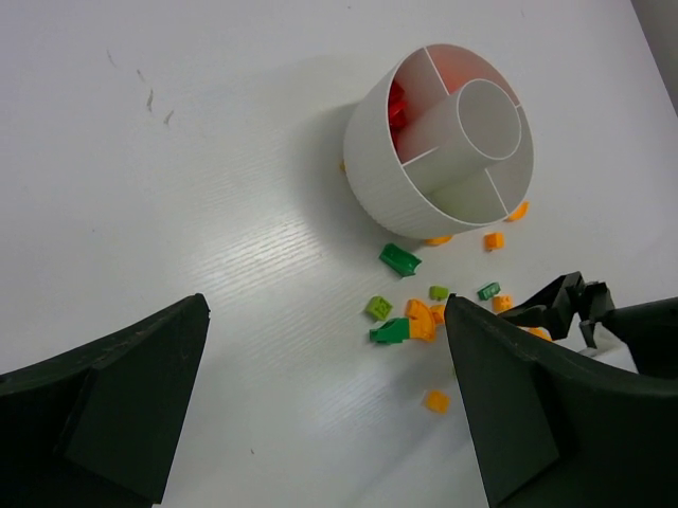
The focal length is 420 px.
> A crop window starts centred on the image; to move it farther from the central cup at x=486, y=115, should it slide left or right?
left
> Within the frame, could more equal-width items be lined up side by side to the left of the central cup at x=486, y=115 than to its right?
yes
